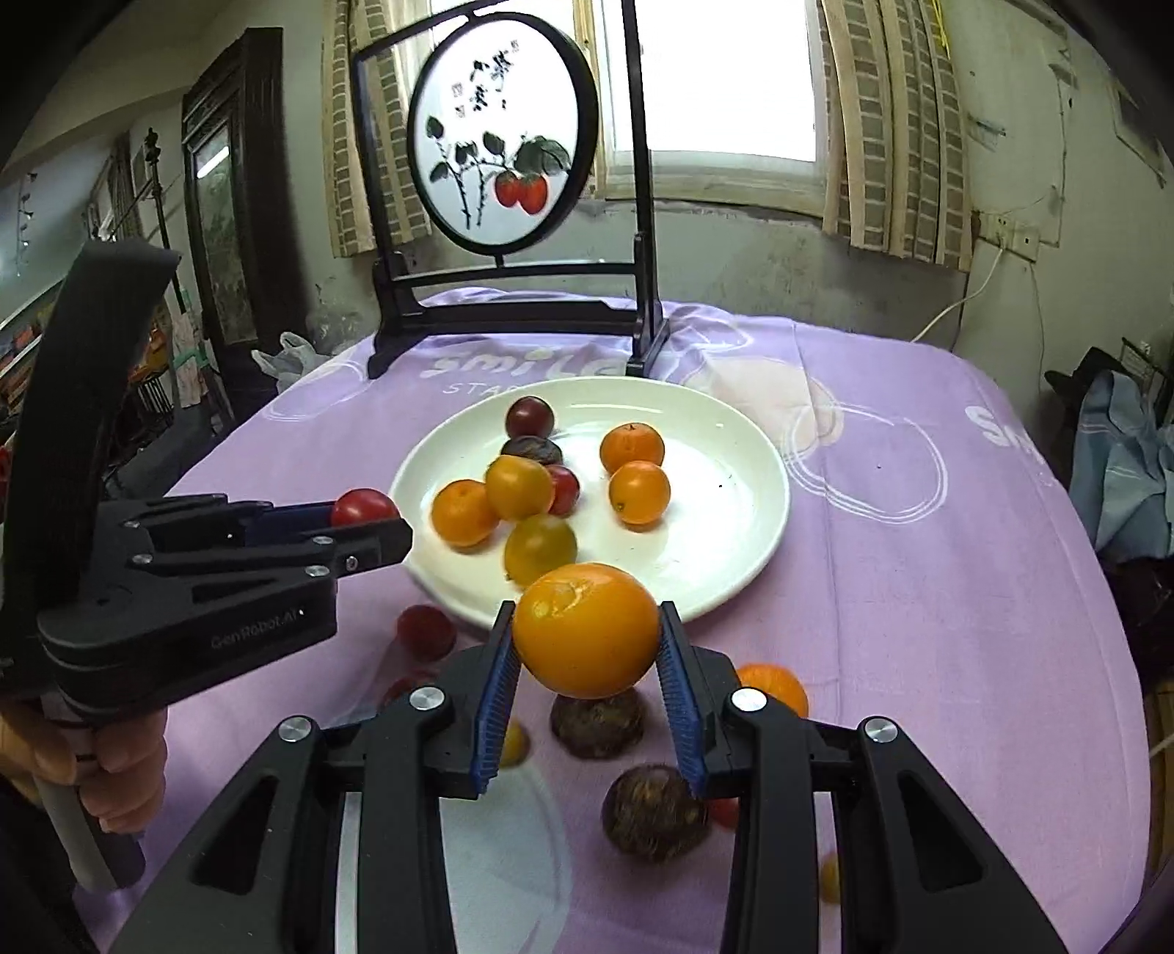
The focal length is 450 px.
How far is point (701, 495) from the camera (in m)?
0.298
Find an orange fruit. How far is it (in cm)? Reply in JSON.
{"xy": [585, 621], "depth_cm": 9.3}
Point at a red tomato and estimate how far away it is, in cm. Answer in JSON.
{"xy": [564, 481], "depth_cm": 27.8}
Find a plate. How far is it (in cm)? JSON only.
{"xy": [719, 531], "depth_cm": 27.0}
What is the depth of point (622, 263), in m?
0.415
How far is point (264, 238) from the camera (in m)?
1.025
